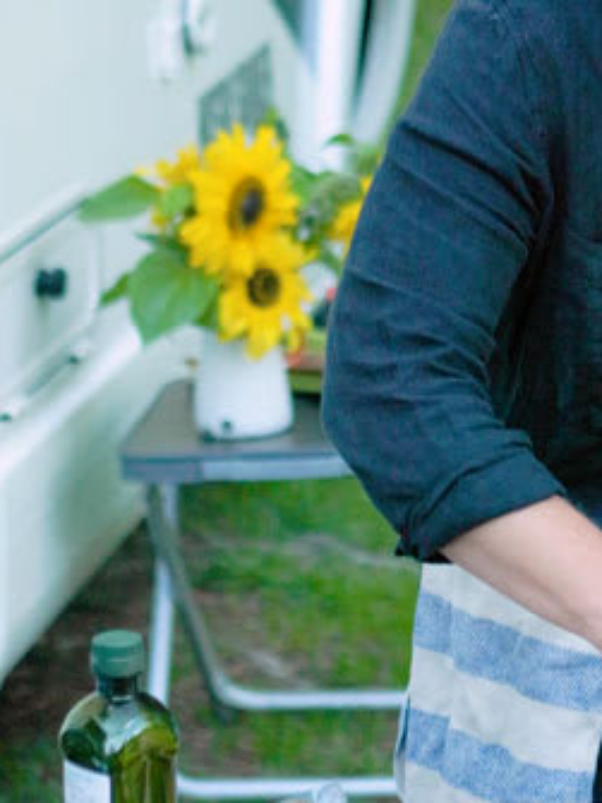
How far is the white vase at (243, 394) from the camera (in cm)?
430.9
